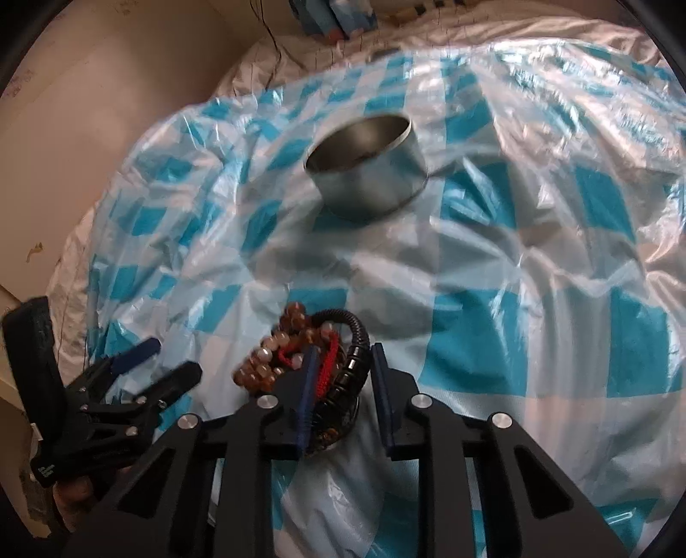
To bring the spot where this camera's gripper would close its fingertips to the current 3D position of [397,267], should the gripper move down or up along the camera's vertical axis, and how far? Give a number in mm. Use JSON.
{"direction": "up", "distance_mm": 50}

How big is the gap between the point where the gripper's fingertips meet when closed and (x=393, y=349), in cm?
2.8

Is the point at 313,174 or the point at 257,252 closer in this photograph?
the point at 313,174

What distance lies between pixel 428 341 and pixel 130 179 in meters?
0.469

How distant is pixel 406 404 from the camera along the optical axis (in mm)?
76

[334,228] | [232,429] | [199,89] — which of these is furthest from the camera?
[199,89]

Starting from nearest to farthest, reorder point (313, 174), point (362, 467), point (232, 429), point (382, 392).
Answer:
point (232, 429) < point (382, 392) < point (362, 467) < point (313, 174)

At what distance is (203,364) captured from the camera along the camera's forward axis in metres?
0.180

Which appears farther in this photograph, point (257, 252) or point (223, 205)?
point (223, 205)

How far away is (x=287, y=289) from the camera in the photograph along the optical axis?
205 mm

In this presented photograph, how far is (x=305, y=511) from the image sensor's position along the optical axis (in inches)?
3.91

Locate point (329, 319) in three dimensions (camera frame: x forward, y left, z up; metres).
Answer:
(0.152, 0.008, -0.018)

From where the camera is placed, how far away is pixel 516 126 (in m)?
0.157

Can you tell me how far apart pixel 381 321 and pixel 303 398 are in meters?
0.080

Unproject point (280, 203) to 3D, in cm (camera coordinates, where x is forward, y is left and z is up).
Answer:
(26.9, 6.9, 9.1)

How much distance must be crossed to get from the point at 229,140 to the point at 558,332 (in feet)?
1.927

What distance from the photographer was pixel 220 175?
1.120 feet

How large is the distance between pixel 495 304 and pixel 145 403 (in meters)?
0.199

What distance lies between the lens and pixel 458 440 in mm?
58

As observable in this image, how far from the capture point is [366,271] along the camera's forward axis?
17.2 centimetres

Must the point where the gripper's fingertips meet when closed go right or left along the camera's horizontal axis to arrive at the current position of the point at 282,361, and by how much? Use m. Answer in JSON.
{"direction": "left", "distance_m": 0.035}

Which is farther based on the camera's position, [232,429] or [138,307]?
[138,307]

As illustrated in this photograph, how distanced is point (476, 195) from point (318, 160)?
139 millimetres

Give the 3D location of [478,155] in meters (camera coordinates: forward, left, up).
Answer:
(0.168, -0.105, 0.104)

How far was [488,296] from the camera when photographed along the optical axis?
0.127 metres

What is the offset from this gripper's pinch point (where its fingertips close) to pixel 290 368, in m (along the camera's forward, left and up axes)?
(0.009, 0.030, -0.008)
